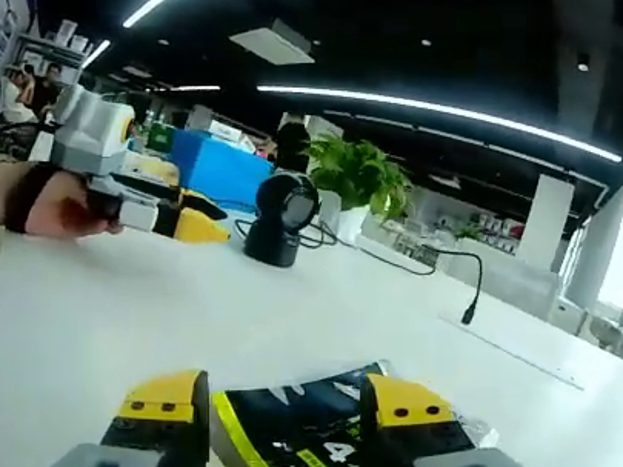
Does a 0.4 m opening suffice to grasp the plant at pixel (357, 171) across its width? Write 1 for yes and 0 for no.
1

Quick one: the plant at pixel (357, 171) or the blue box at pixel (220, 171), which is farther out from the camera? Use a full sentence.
Between the blue box at pixel (220, 171) and the plant at pixel (357, 171), the object deeper in the scene is the plant.

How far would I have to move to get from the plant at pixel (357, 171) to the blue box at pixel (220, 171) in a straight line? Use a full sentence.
The distance separating the plant at pixel (357, 171) and the blue box at pixel (220, 171) is roughly 386 mm.

